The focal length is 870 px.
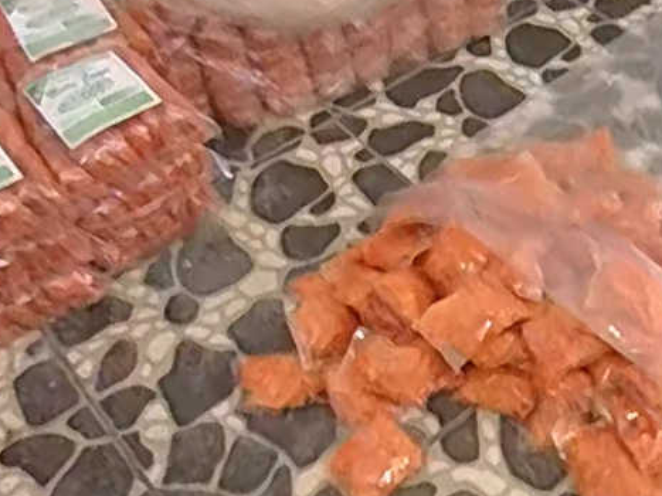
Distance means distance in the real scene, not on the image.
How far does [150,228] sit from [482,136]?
1.288ft

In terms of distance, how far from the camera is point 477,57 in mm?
1123

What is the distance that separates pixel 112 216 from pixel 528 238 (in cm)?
38.9

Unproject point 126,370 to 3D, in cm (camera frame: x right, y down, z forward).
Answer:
(-19.1, 11.5, 85.6)

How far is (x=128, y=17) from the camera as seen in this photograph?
36.49 inches

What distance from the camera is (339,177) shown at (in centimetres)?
100.4

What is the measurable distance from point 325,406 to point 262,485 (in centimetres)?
8.5

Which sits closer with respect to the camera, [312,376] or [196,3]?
[312,376]

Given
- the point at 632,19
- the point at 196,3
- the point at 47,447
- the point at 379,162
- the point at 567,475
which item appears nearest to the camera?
the point at 567,475

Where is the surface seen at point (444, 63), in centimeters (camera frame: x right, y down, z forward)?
(14.9, -24.2, 112.3)

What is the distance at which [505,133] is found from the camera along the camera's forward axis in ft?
3.298

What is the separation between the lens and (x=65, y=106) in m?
0.824

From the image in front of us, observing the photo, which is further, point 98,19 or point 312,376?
point 98,19

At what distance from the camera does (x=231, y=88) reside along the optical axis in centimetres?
102.4

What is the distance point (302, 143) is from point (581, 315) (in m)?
0.428

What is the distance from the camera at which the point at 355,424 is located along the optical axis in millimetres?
764

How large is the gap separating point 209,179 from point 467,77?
38.4 cm

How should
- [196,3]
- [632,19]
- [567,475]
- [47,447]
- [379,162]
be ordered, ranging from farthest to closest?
[632,19] > [379,162] > [196,3] > [47,447] > [567,475]

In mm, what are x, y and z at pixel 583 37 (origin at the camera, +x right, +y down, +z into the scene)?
(334, -279, 1122)

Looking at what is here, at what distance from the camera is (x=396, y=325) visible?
0.796m

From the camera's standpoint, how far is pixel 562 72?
1.073 metres

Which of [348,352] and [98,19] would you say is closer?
[348,352]

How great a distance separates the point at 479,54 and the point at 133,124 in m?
0.523
